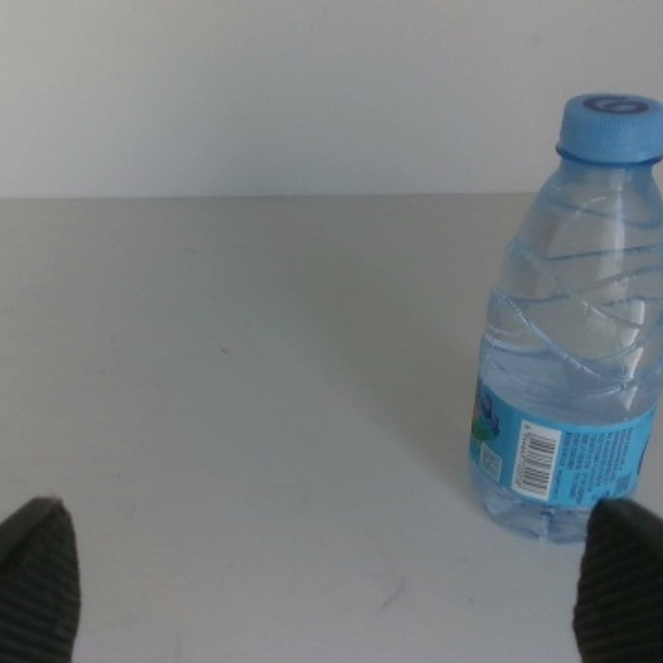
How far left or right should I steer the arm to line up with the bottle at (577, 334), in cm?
8.8 right
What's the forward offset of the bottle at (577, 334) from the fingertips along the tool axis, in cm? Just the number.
15.7
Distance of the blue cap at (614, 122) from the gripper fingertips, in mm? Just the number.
183
